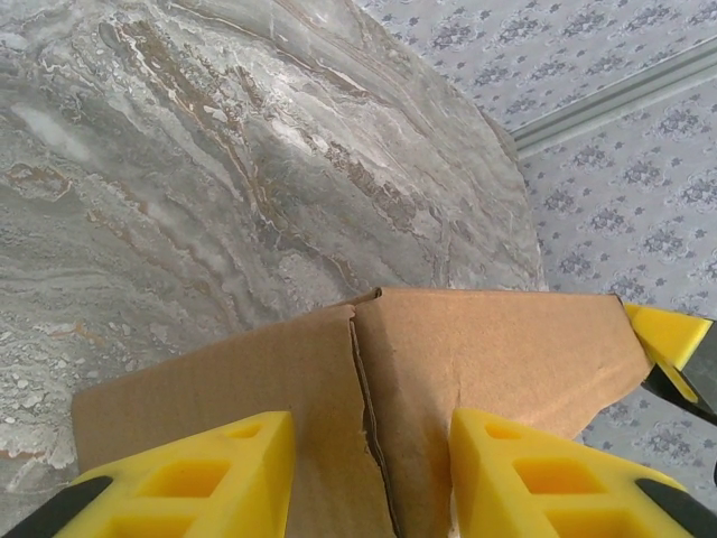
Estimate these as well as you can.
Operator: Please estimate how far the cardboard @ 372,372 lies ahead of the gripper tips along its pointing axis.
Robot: about 0.6 cm
